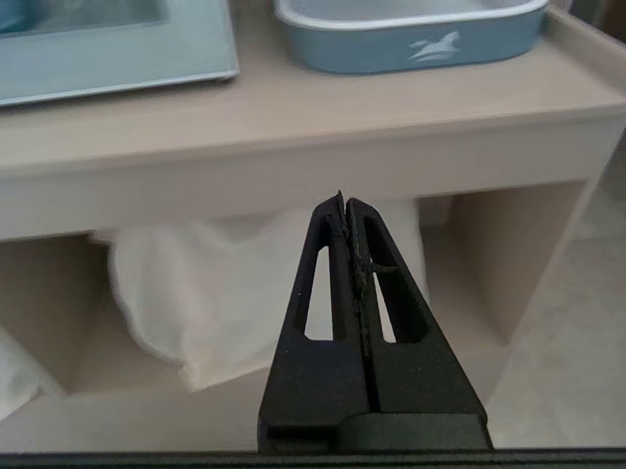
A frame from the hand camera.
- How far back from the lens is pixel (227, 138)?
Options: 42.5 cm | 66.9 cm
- 42.5 cm
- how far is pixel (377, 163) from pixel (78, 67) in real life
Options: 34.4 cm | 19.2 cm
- 34.4 cm
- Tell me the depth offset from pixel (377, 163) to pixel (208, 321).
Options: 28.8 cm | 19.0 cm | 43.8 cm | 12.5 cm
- 28.8 cm
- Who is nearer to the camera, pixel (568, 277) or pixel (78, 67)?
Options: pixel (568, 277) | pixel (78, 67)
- pixel (78, 67)
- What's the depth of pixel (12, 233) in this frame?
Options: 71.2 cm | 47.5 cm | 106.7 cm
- 47.5 cm
